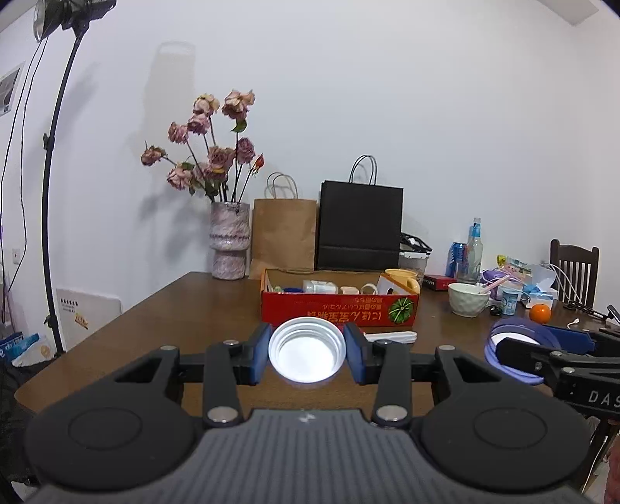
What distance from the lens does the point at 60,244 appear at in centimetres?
95.3

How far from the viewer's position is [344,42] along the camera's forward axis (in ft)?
2.852

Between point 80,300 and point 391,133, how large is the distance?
4.794ft

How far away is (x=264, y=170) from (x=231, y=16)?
2.339ft

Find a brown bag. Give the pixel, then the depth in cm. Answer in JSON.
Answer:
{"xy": [285, 233], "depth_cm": 91.2}

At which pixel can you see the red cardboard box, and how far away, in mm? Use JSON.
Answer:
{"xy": [337, 310], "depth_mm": 560}

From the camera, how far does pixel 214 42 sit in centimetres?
85.3

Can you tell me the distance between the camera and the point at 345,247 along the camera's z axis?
0.876 metres

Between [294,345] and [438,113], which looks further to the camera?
[438,113]

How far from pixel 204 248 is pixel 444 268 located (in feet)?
2.914

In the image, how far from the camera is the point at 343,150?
93.8cm

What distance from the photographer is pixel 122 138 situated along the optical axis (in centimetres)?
90.1

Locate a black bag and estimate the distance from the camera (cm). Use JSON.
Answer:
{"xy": [360, 225], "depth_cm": 86.8}

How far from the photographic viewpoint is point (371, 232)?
870mm

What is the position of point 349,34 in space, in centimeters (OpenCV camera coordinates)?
(15.7, -86.6, 86.3)

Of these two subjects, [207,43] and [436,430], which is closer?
[436,430]

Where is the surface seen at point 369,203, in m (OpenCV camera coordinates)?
(0.187, -0.168, 0.861)

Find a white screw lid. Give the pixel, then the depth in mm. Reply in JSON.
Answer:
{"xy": [307, 353], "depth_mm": 145}

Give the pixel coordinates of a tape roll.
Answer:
(368, 289)

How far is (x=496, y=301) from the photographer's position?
28.71 inches

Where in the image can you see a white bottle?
[320,287]

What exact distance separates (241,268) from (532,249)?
4.007ft
